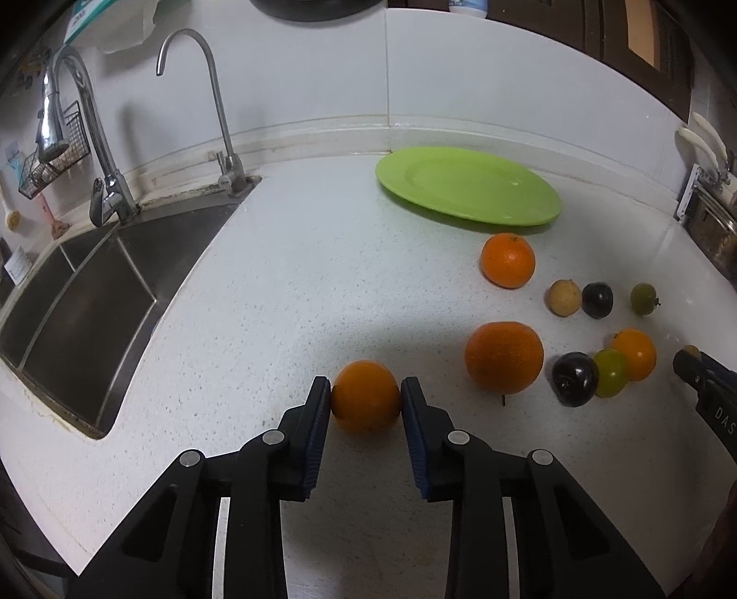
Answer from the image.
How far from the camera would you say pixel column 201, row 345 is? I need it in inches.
6.4 in
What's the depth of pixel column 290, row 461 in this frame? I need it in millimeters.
68 mm
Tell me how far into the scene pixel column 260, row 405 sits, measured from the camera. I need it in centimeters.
13.6 cm
